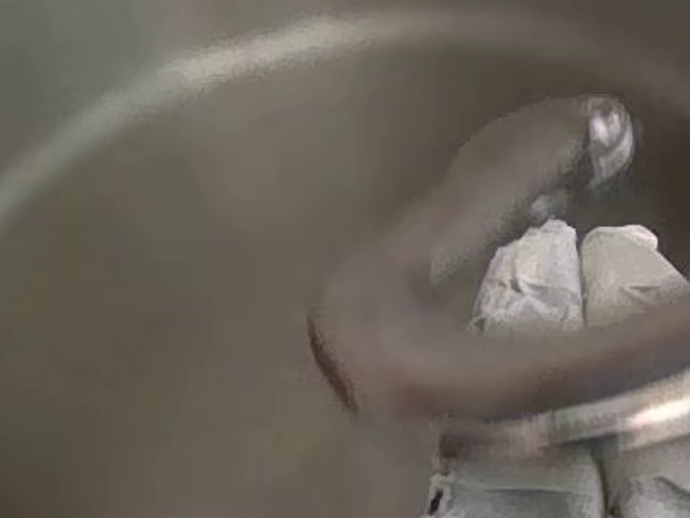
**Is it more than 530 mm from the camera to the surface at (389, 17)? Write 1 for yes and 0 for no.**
0

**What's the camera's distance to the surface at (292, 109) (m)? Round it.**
roughly 0.38 m

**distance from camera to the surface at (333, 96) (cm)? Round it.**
roughly 38 cm

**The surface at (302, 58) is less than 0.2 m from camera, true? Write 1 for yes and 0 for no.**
0

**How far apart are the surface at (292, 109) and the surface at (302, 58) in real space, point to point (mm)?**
roughly 17 mm

